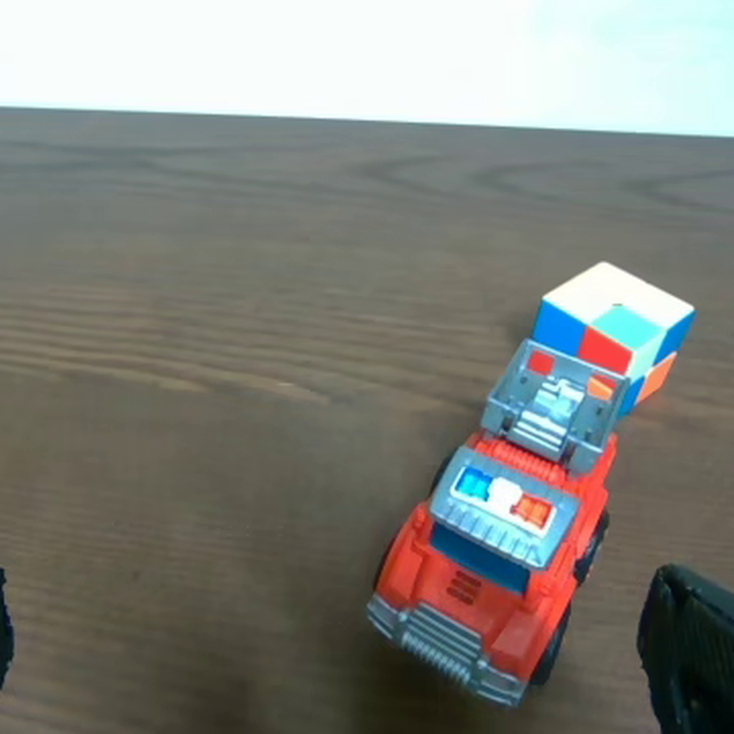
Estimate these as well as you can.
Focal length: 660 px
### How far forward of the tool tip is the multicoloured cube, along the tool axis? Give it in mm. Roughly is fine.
Approximately 203mm.

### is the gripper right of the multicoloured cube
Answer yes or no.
no

